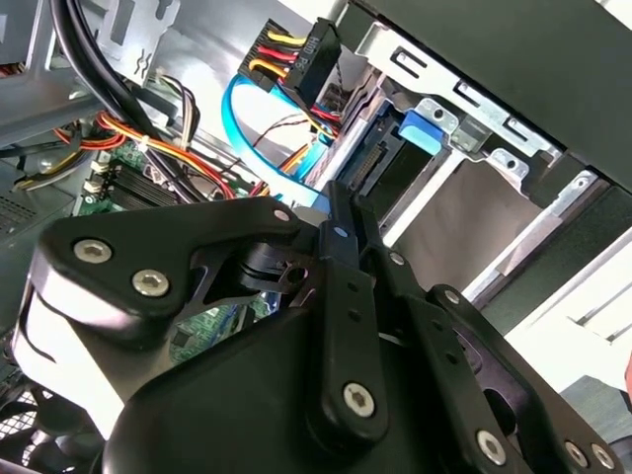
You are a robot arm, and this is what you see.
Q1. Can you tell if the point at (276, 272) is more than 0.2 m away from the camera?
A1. no

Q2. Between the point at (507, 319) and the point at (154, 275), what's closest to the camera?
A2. the point at (154, 275)

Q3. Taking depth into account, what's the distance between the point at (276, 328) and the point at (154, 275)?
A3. roughly 0.026 m

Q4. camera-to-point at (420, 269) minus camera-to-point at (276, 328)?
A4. roughly 0.194 m

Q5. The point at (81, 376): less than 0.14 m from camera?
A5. yes

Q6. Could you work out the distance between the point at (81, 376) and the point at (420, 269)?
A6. roughly 0.236 m

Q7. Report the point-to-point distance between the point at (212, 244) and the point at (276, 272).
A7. roughly 0.026 m

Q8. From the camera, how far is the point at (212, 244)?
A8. roughly 0.089 m

